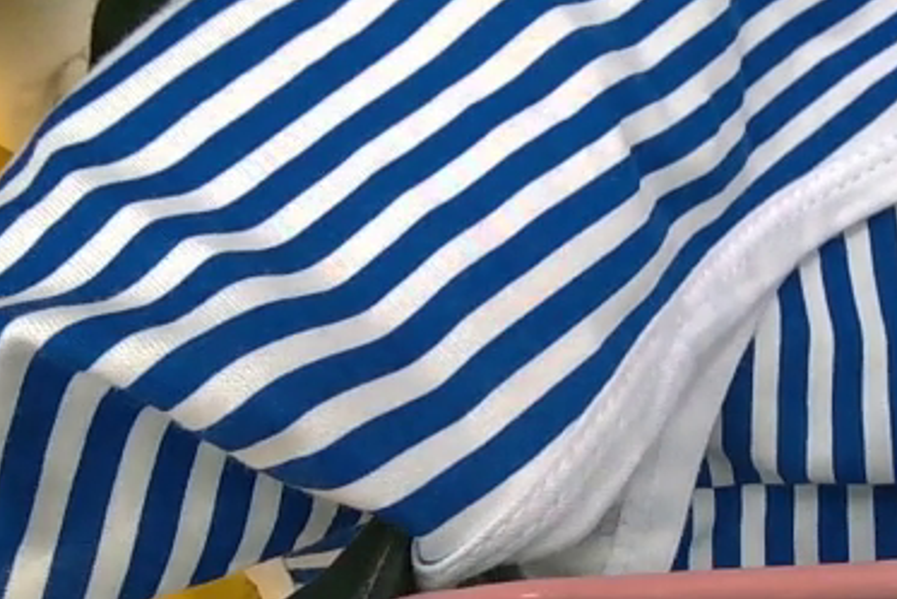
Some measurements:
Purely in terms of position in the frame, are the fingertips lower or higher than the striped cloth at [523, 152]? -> Lower.
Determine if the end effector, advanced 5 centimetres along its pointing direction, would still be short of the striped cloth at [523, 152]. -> No.
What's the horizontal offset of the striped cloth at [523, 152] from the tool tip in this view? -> Right 1.4 centimetres.
